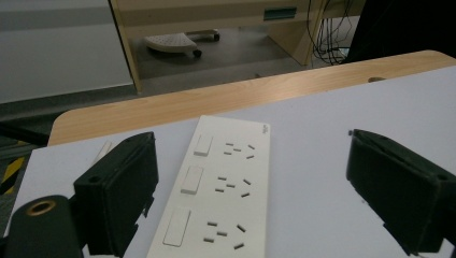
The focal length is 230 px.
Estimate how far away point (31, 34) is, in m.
1.09
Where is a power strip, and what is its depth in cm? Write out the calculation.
Location: (217, 194)
Edges: (173, 186), (267, 191)
Span in pixels = √((267 − 173)² + (191 − 186)²) = 94 px
Actual span ≈ 8.4 cm
Depth = focal length × actual span / span in pixels = 230 × 8.4 / 94 = 20.6 cm
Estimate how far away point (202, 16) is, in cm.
128.4
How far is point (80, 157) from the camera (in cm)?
26.0
